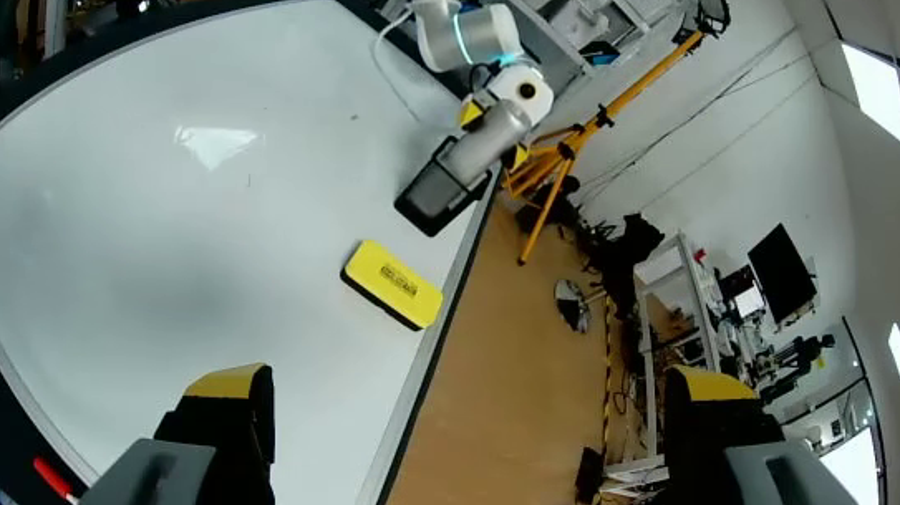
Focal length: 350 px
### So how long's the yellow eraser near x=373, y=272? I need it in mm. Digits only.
109

